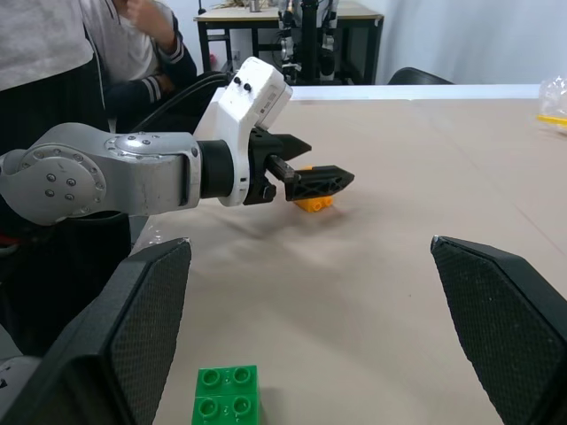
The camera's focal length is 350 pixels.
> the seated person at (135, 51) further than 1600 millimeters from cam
No
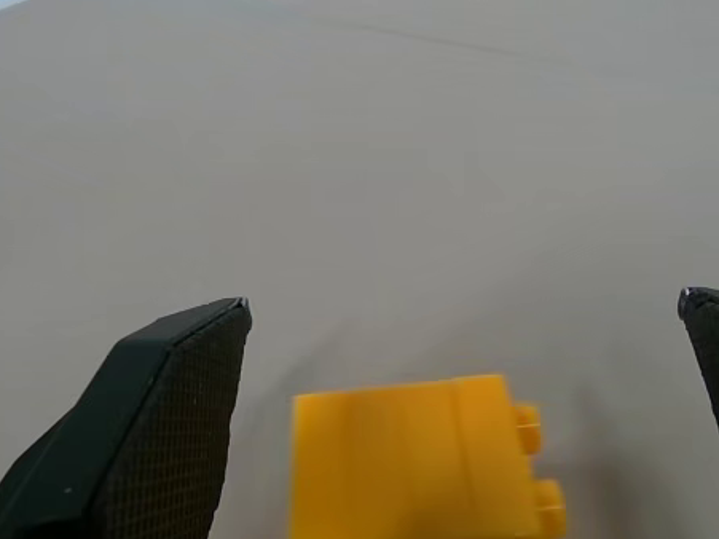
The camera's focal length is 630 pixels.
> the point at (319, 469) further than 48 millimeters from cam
Yes
